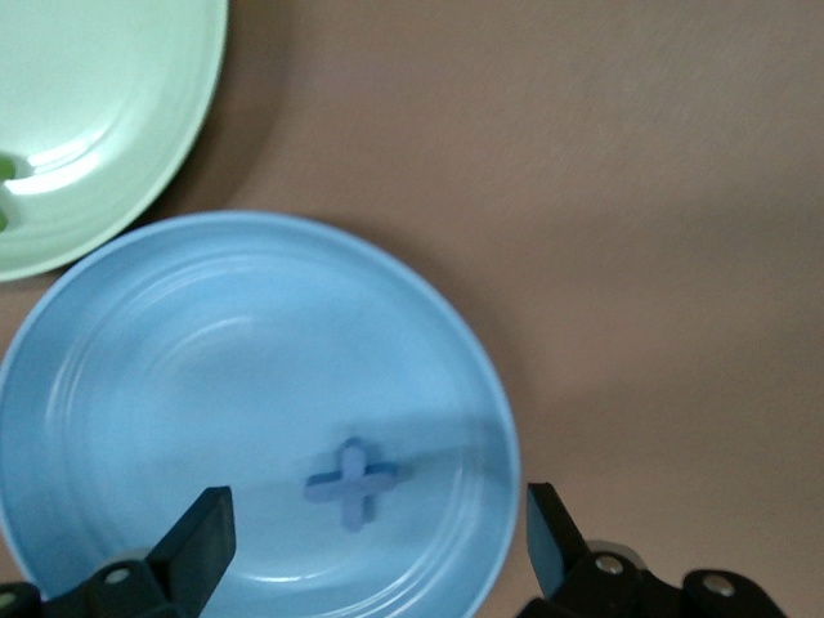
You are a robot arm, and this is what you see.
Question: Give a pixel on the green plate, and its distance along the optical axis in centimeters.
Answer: 103,102, 18 cm

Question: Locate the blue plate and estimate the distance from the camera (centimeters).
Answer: 193,361, 20 cm

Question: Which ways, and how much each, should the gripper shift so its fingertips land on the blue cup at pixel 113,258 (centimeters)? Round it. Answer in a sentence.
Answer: I can't see the blue cup here.

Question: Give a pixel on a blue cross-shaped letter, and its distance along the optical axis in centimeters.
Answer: 352,480, 19 cm

